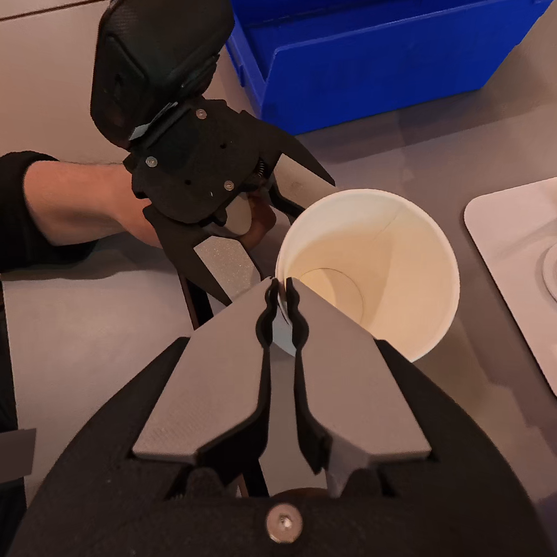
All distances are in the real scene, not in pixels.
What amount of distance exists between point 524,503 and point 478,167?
38.6 centimetres

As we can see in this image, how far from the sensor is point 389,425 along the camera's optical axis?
66 mm

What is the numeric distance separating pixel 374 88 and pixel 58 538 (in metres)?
0.399

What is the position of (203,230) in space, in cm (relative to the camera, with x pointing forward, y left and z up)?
(18.4, 4.3, 2.6)

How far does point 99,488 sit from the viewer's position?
5.4 centimetres

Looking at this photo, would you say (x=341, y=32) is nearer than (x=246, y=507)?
No

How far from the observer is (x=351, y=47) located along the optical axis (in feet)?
0.938

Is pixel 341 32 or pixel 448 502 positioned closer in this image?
pixel 448 502

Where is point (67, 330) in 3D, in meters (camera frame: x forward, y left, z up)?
(0.279, 0.190, -0.049)

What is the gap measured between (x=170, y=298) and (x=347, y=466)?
25.7 centimetres

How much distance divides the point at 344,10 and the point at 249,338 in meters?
0.520

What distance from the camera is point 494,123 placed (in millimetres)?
379

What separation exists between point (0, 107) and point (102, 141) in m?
0.131

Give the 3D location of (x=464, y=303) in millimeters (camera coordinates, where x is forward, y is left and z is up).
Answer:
(292, -178, -26)

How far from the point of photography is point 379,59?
30.8cm

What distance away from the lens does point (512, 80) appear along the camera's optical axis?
0.406 metres

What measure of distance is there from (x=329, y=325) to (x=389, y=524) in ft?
0.196

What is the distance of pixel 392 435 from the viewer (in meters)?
0.064

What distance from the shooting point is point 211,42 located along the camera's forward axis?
108mm

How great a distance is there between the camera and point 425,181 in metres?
0.346
